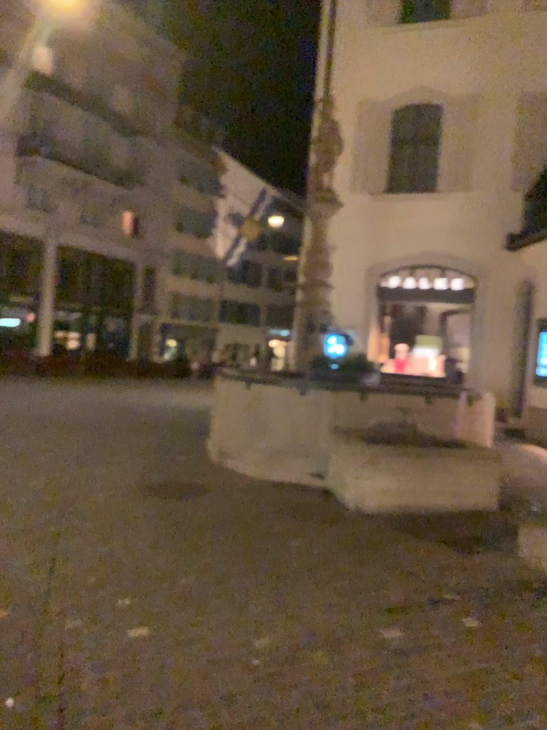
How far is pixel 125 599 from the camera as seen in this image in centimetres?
361

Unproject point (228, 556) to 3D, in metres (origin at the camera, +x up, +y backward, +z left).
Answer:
(-1.41, -4.36, 0.31)

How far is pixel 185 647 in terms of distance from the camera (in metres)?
3.09

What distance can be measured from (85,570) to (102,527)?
742 mm

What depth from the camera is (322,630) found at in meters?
3.32

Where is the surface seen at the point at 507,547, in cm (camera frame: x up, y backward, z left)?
(-147, -477, -181)

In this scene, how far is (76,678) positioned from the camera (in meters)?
2.80

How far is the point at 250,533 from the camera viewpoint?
4840 mm

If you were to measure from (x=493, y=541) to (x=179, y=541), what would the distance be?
2.47 m

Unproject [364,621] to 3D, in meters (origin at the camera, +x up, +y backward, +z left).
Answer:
(-1.48, -3.44, -0.52)

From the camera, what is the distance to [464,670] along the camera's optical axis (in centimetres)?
300

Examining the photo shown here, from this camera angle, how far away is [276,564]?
4238mm

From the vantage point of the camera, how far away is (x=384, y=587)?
3934 mm

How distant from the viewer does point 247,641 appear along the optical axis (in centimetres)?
316
